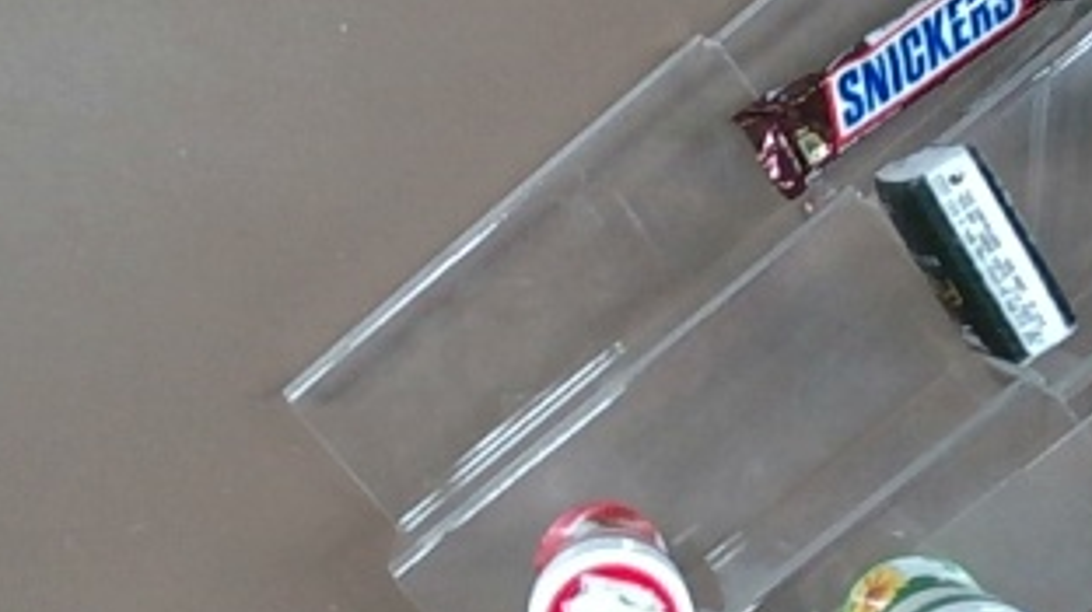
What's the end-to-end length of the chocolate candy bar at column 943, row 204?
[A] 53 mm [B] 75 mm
B
